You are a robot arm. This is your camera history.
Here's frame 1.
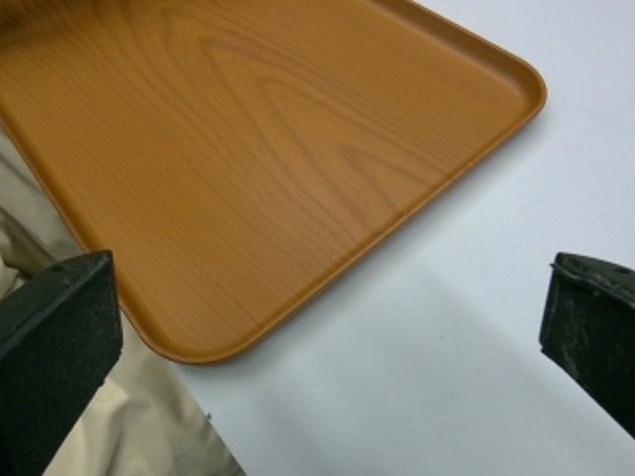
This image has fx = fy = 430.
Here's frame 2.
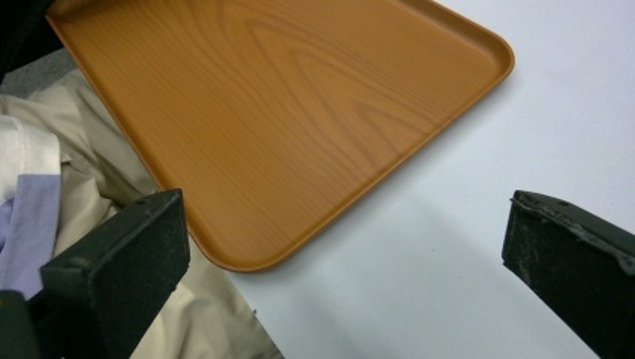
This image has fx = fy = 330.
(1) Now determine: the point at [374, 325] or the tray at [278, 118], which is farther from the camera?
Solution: tray at [278, 118]
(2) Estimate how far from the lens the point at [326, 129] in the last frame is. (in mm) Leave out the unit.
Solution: 230
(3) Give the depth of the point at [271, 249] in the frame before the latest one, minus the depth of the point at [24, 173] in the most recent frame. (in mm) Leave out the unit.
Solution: -49
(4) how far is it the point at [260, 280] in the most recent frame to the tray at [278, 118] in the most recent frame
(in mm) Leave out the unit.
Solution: 115
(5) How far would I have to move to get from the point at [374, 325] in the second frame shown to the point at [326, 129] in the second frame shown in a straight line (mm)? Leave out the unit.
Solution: 129
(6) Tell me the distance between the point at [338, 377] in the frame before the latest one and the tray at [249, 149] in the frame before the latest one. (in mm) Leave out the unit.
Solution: 136
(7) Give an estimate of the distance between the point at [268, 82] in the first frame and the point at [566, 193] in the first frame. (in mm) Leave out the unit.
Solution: 184
